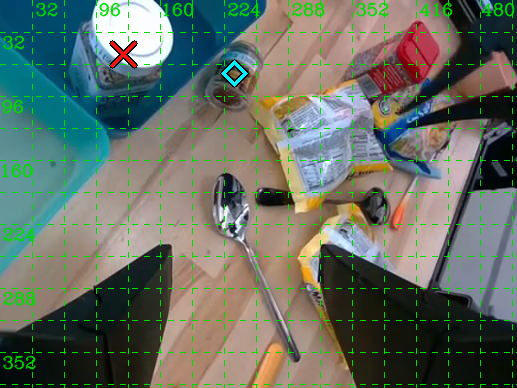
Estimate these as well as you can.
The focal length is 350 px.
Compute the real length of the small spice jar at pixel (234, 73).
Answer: roughly 6.3 cm
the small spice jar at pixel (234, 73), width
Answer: roughly 3.7 cm
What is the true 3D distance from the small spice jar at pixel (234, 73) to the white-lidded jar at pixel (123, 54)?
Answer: roughly 14.0 cm
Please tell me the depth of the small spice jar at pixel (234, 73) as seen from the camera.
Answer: roughly 30.5 cm
